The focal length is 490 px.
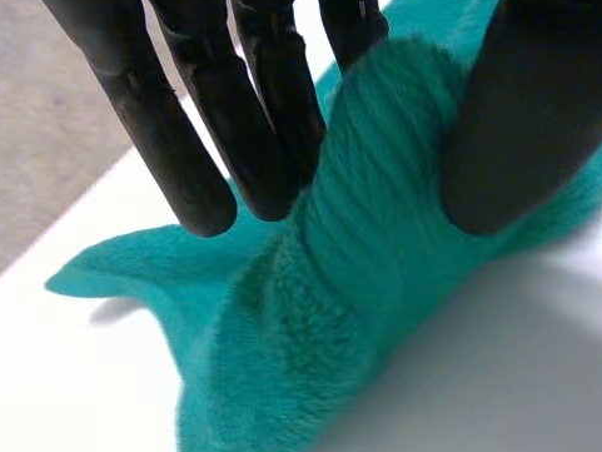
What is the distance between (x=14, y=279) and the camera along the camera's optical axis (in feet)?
1.933

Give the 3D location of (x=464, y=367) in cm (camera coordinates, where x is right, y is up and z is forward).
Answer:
(6.8, -5.9, 20.0)

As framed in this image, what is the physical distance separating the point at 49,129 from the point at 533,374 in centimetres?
63.1

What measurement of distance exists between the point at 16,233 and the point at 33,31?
0.248 metres

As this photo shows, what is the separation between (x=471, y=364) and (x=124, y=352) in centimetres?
23.5

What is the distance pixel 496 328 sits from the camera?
205 mm

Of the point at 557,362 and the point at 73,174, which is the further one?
the point at 73,174

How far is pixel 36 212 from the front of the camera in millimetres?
653

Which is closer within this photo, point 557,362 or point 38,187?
point 557,362

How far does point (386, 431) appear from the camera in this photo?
198 millimetres

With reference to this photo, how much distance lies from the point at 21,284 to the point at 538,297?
1.780ft

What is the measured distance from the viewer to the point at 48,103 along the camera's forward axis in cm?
62.7

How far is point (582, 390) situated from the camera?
0.572 ft

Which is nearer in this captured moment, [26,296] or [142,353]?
[142,353]

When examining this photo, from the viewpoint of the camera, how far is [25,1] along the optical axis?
59.0cm

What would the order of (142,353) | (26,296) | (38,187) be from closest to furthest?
(142,353), (26,296), (38,187)

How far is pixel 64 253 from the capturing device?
546mm

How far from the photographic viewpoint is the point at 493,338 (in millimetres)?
202

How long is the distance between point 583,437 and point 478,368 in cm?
4.5

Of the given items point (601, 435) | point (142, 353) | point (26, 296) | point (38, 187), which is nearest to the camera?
point (601, 435)

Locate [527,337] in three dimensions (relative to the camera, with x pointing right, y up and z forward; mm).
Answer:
(94, -46, 196)

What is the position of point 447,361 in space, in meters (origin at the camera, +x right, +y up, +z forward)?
(0.063, -0.058, 0.205)

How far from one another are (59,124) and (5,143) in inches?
2.51
